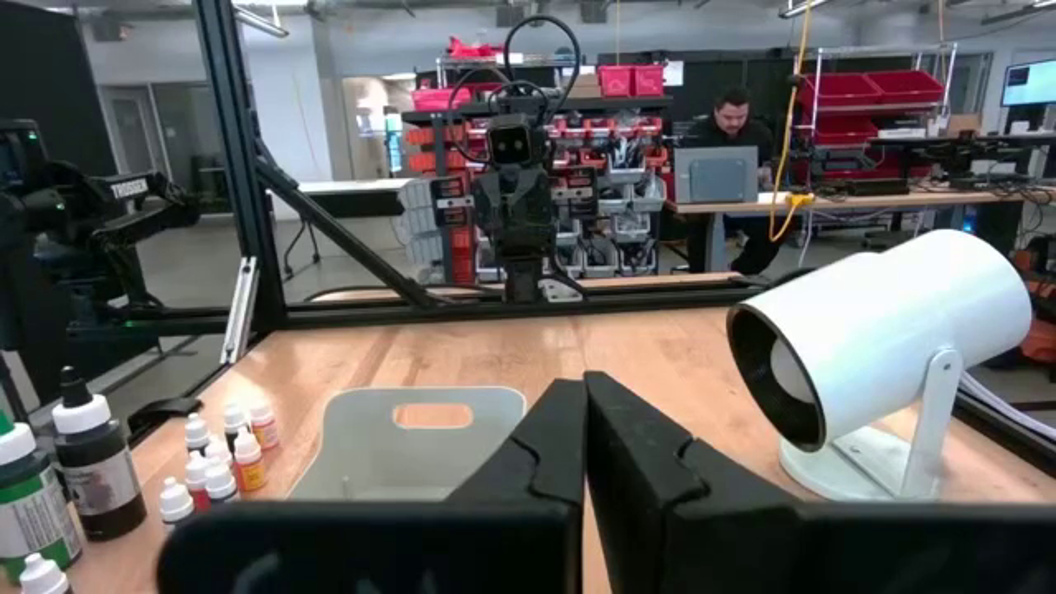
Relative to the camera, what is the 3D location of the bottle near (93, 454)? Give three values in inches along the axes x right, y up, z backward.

[-11.1, -3.9, -13.5]

